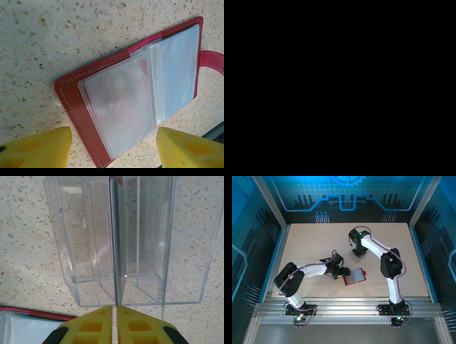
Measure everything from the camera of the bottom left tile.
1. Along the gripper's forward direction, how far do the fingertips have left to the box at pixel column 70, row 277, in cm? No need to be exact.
6 cm from the fingertips.
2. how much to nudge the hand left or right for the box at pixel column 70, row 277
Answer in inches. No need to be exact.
2 in to the left, more or less.
